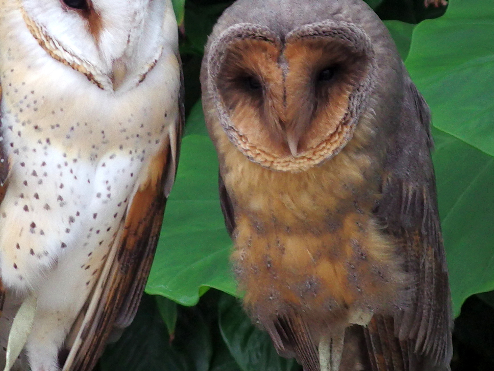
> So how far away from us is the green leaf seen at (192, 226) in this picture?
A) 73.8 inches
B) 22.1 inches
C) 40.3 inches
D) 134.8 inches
B
